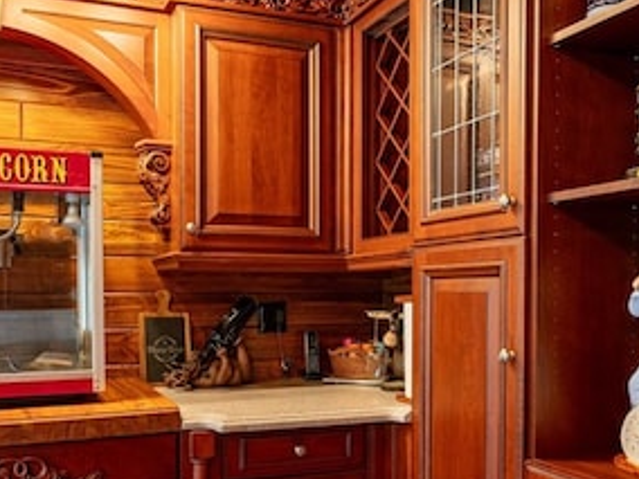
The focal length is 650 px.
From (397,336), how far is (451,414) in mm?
565

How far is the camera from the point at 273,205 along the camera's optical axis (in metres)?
2.07

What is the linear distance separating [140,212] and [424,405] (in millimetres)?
1144

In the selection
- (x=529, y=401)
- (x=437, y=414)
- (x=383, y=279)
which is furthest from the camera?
(x=383, y=279)

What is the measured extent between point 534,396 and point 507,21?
0.84 m

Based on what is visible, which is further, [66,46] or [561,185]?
[66,46]

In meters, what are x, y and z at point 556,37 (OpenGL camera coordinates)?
(0.50, 0.43, -1.48)

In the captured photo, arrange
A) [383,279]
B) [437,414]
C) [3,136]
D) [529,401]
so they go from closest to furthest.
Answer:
[529,401] < [437,414] < [3,136] < [383,279]

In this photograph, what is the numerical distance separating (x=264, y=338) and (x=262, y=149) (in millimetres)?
711

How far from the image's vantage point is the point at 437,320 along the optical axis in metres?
1.75

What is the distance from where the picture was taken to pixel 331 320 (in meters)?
2.47

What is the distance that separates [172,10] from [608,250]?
1.38 metres

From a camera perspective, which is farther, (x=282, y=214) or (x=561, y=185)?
(x=282, y=214)

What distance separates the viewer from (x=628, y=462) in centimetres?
137

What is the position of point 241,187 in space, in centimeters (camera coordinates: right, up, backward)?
(-25, 16, -202)

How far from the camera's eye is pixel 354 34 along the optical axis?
2156mm

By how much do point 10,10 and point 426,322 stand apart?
1449 millimetres

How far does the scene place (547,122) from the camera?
148cm

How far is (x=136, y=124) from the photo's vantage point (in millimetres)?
2244

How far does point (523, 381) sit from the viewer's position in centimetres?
146

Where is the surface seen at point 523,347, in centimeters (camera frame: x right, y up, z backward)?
(44, -24, -146)

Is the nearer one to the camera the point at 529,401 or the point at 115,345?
the point at 529,401

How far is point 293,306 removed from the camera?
2413 mm
